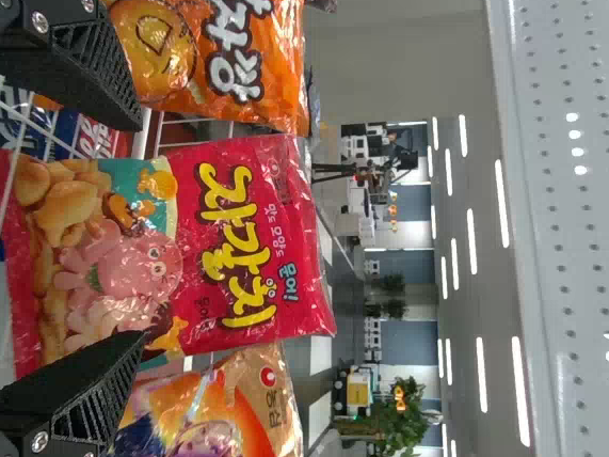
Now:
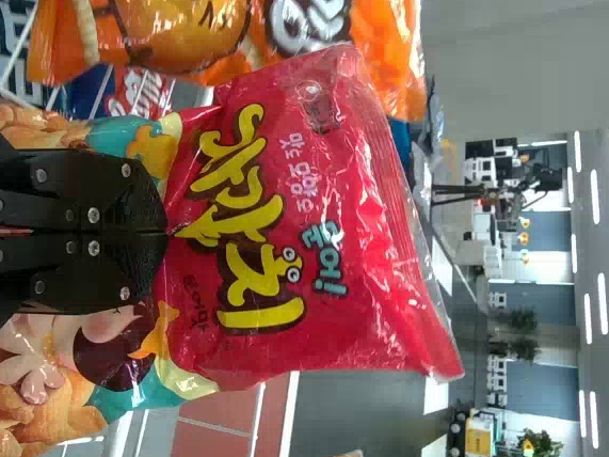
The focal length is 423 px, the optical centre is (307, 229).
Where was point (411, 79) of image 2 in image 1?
[299, 109]
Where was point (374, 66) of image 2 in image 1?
[277, 102]
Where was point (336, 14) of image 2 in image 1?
[252, 68]
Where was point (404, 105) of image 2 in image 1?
[295, 126]
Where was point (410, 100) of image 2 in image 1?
[299, 123]
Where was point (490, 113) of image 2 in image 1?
[360, 101]
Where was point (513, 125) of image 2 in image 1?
[379, 112]
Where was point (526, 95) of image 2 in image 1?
[389, 87]
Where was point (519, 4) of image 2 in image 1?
[382, 9]
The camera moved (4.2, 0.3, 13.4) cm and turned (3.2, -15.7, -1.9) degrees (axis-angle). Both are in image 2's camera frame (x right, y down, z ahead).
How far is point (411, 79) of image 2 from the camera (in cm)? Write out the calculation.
Same point in image 1: (299, 109)
Lens distortion: small
Corrected for the turn = (299, 109) rotated by (-3.2, 15.7, 1.9) degrees = (420, 132)
Disparity in y = 132 - 79 = 53 px
Pixels from centre = 132 - 229 = -97 px
Depth = (focal length * move down - pixels from centre * move ahead) / disparity = (423 * 0.3 - (-97) * 13.4) / 53 = (126.9 - (-1299.8)) / 53 = 1426.7 / 53 = 26.9 cm
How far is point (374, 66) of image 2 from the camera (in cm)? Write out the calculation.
Same point in image 1: (277, 102)
Lens distortion: small
Corrected for the turn = (277, 102) rotated by (-3.2, 15.7, 1.9) degrees = (398, 126)
Disparity in y = 126 - 66 = 60 px
Pixels from centre = 126 - 229 = -103 px
Depth = (focal length * move down - pixels from centre * move ahead) / disparity = (423 * 0.3 - (-103) * 13.4) / 60 = (126.9 - (-1380.2)) / 60 = 1507.1 / 60 = 25.1 cm
